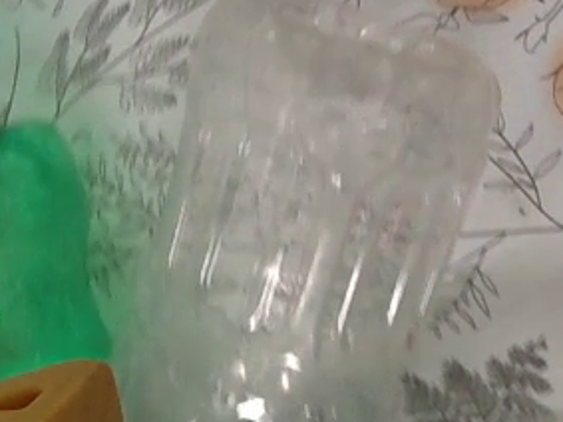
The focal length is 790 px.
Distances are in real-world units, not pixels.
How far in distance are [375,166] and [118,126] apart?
10.3 centimetres

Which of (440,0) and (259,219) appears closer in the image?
(259,219)

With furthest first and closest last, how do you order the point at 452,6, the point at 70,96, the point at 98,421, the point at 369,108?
the point at 70,96 → the point at 452,6 → the point at 369,108 → the point at 98,421

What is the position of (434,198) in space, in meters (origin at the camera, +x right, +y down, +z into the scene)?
(0.028, -0.002, 0.141)

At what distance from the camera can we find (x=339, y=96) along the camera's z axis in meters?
0.13

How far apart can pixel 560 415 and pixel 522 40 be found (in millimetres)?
91

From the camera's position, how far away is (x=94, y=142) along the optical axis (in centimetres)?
22.1

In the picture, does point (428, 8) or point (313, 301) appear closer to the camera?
point (313, 301)

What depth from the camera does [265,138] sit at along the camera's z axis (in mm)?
136

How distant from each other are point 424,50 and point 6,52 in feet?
0.39

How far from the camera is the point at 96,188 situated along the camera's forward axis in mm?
224

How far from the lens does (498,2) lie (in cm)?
17.2

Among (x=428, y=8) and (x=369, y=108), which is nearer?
(x=369, y=108)

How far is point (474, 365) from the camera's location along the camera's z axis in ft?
0.64

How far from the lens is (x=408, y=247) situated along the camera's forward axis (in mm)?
146

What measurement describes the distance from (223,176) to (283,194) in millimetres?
11

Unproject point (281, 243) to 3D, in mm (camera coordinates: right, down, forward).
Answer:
(0, 5, 138)

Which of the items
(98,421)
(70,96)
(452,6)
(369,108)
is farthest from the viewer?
(70,96)

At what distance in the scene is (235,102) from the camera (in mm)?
137

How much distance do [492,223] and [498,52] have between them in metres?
0.04

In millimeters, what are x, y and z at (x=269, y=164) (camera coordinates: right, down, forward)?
(-2, -8, 137)

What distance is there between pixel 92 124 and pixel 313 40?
0.11m

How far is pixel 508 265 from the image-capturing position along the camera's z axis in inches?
7.33
